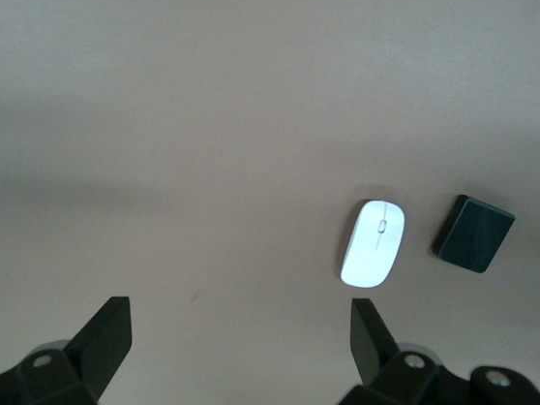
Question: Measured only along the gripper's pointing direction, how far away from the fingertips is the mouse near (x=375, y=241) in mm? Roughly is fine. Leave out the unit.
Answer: 270

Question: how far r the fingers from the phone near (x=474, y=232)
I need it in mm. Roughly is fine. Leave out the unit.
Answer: 394

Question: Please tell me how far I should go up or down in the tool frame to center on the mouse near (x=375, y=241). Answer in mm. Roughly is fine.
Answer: down by 37

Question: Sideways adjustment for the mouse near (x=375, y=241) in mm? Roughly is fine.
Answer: right by 139

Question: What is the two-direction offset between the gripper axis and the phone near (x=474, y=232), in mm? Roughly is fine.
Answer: right by 266; down by 31

